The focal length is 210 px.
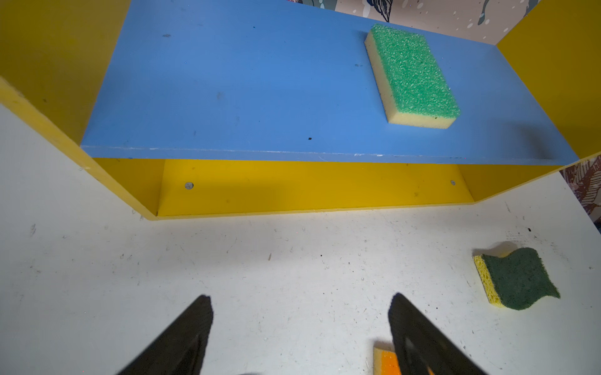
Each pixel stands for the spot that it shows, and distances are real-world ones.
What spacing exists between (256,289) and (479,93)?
1.150 ft

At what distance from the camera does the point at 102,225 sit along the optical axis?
23.5 cm

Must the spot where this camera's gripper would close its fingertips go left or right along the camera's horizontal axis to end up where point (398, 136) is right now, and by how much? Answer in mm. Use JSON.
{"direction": "right", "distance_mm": 93}

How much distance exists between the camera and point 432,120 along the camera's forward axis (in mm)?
205

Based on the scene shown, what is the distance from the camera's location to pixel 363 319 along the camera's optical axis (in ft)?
0.848

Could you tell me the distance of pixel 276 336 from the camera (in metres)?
0.232

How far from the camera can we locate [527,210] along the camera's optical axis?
407 mm

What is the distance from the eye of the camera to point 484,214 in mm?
376

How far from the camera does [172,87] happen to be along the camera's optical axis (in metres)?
0.162

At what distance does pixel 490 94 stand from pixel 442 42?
0.096m

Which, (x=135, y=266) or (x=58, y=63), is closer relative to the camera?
(x=58, y=63)

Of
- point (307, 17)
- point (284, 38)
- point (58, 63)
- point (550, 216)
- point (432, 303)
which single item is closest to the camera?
point (58, 63)

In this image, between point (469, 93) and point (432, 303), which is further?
point (432, 303)

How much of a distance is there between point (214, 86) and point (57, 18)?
8.5cm

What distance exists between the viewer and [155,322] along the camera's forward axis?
0.693 ft

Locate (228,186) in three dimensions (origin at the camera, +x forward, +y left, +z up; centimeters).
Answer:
(27.7, 9.3, -0.4)

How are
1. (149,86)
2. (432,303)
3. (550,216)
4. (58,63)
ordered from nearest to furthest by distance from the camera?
(58,63), (149,86), (432,303), (550,216)

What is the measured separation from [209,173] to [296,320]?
0.650ft

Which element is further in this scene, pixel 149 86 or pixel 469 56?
pixel 469 56

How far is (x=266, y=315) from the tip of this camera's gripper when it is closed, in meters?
0.172

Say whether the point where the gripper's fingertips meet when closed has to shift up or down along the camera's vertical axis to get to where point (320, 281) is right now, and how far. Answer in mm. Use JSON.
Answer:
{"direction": "down", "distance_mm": 65}

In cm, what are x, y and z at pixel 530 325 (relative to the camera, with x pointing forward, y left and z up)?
(30.7, -33.5, -19.5)

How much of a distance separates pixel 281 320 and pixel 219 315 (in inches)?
2.64

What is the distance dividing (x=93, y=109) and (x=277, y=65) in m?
0.142

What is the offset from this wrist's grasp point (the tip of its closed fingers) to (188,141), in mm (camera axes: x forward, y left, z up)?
(53, 76, 78)

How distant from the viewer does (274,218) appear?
0.935ft

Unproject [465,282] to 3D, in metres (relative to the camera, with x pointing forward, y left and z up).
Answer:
(0.312, -0.245, -0.137)
